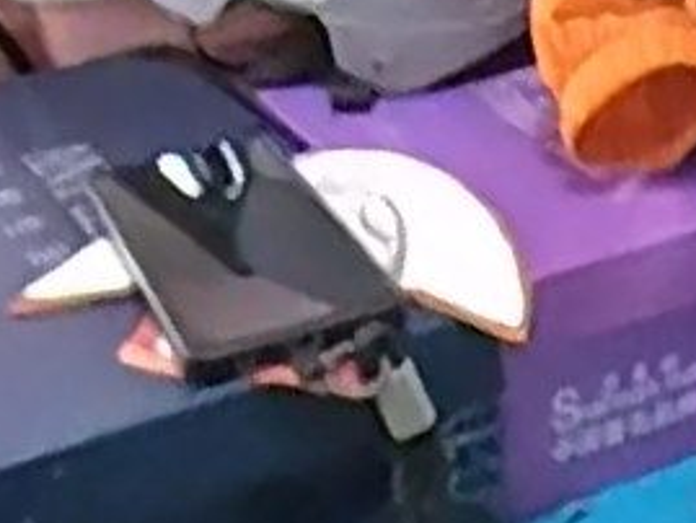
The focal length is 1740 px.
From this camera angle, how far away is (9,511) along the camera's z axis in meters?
0.556

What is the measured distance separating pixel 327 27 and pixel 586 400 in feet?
0.744

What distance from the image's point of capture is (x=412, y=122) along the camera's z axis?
2.576 ft

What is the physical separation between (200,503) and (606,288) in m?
0.184

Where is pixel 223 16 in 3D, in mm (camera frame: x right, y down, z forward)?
(-57, -114, 816)

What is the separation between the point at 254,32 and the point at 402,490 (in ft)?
0.940

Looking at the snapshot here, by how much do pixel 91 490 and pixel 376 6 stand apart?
309 mm

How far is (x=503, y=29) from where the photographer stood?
2.594 feet

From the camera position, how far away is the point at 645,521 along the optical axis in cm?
68.3

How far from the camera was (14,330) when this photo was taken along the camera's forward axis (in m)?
0.624

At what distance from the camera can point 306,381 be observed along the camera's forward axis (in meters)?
0.584

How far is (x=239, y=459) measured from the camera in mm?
591

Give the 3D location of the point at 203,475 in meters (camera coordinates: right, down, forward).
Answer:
(-0.048, 0.071, 0.587)

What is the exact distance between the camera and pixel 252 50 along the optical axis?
0.832m

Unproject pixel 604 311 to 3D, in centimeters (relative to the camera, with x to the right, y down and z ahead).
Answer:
(10.0, 2.0, 67.4)

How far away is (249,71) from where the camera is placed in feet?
2.767
